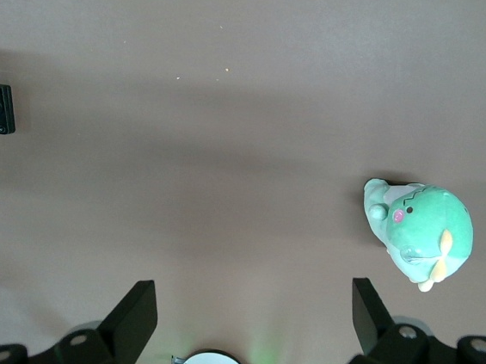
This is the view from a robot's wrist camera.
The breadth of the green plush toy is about 4.2 inches.
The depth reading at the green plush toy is 15.5 inches.
